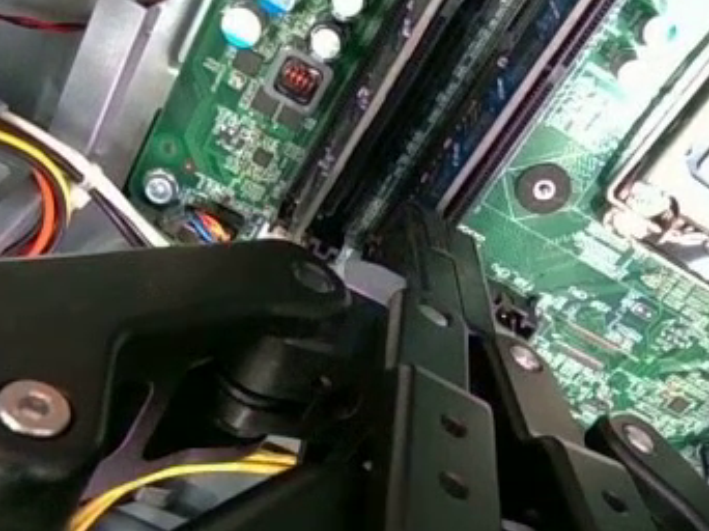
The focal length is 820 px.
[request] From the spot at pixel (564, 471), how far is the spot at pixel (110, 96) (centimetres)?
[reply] About 13.3cm
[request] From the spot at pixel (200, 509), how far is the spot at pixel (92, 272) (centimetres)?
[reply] About 17.4cm
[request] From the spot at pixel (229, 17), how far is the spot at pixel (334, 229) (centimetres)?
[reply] About 4.9cm
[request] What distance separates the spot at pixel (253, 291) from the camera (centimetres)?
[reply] About 10.9cm
